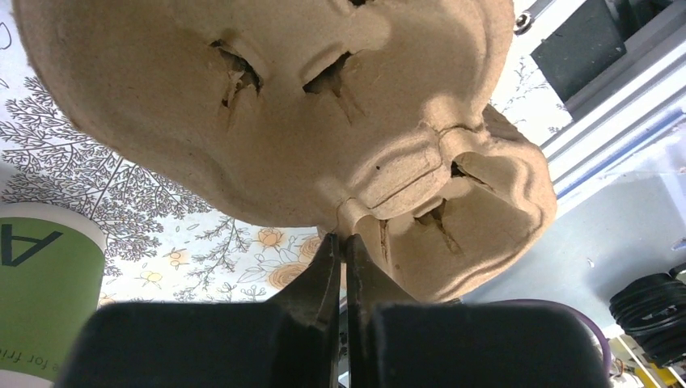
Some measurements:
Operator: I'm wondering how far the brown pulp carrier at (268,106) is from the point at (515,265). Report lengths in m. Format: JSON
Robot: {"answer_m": 0.328}
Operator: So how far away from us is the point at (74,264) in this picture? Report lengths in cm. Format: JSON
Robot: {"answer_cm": 18.4}
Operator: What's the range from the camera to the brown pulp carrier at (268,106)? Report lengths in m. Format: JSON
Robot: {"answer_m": 0.128}
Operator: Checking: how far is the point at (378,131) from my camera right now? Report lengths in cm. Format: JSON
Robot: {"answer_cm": 12.2}
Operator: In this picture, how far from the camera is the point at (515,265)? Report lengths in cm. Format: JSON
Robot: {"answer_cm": 36.2}
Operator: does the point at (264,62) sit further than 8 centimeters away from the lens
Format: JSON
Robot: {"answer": true}
